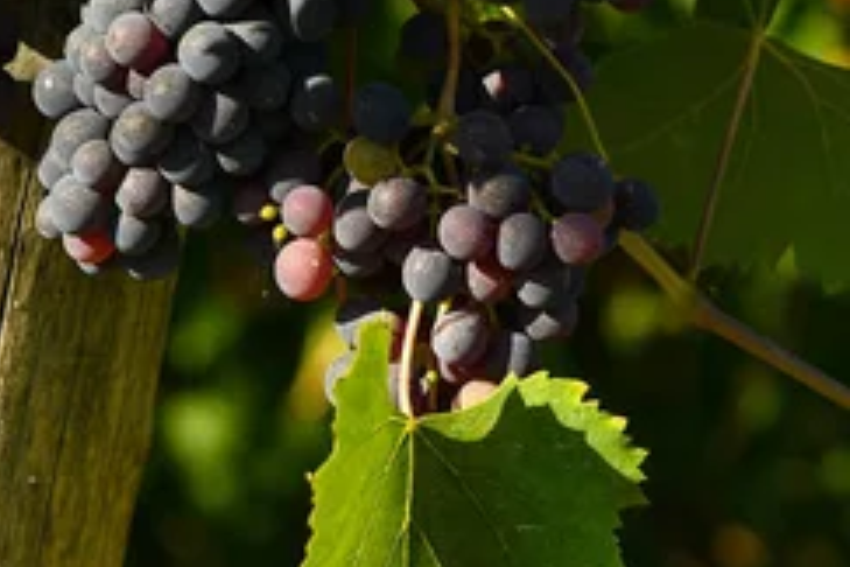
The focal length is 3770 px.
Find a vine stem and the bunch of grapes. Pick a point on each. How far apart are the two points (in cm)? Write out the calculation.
Vine stem: pixel (725, 159), depth ≈ 114.1 cm
Bunch of grapes: pixel (201, 8), depth ≈ 100.6 cm
Gap across the image ≈ 16.4 cm
Depth gap = 114.1 - 100.6 = 13.5 cm
Distance = sqrt(gap across the image^2 + depth gap^2) = sqrt(16.4^2 + 13.5^2) = 21.2 cm
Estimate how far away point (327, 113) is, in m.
1.016
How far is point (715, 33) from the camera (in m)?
1.167
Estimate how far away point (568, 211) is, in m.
1.010
